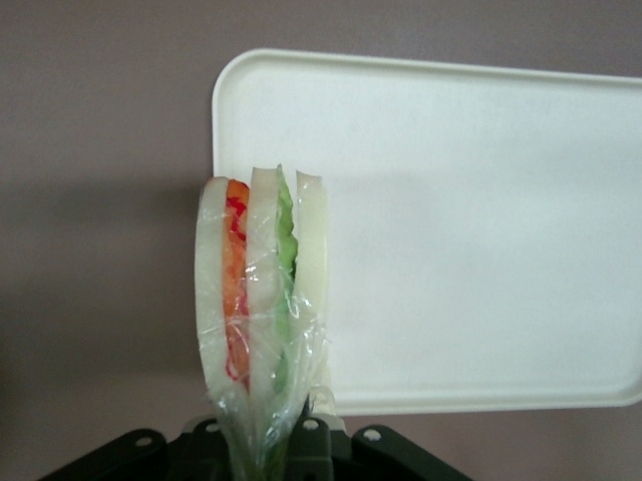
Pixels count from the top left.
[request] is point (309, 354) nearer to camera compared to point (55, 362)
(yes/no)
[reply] Yes
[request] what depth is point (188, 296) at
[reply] 11.3 inches
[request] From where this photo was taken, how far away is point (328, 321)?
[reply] 11.9 inches
